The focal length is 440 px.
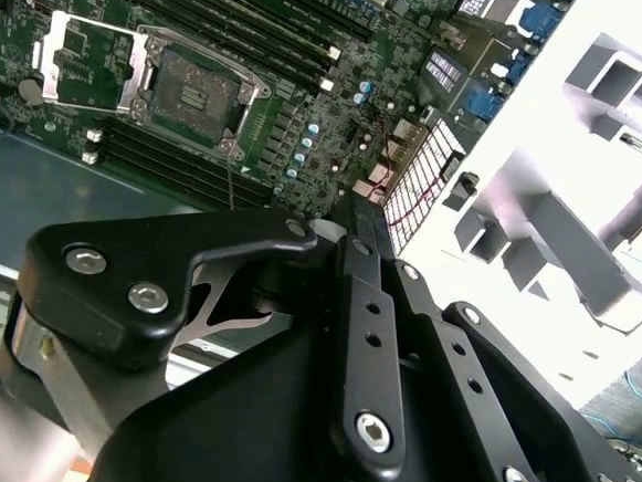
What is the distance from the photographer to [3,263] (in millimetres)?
251

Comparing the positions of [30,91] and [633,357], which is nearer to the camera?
[30,91]

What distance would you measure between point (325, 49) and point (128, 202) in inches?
7.65

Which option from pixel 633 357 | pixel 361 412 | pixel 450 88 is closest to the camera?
pixel 361 412

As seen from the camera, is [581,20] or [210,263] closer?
[210,263]

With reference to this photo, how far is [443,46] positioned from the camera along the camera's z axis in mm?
269

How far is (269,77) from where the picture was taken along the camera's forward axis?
32.6cm

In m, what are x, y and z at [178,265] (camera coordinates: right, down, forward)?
(-0.027, 0.005, 0.083)

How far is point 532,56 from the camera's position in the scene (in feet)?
0.674

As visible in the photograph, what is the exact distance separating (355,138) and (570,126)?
0.568 feet

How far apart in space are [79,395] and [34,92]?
350 millimetres

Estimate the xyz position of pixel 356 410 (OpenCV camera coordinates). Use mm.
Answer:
(5, 25, 64)

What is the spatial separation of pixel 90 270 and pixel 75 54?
12.71 inches

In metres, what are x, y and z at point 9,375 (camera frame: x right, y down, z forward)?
(-0.060, 0.026, 0.084)

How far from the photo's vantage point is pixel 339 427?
0.199 ft

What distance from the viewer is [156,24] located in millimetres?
311

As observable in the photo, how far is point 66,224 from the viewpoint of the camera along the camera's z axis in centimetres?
7.9

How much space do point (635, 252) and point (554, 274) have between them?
0.070 metres

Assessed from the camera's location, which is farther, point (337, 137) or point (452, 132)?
point (337, 137)

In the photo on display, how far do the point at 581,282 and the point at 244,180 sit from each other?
26.5cm

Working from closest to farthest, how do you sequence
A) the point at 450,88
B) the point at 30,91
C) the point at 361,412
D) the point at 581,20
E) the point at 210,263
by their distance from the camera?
1. the point at 361,412
2. the point at 210,263
3. the point at 581,20
4. the point at 450,88
5. the point at 30,91

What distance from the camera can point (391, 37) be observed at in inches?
12.13

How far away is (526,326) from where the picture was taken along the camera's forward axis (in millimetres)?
463
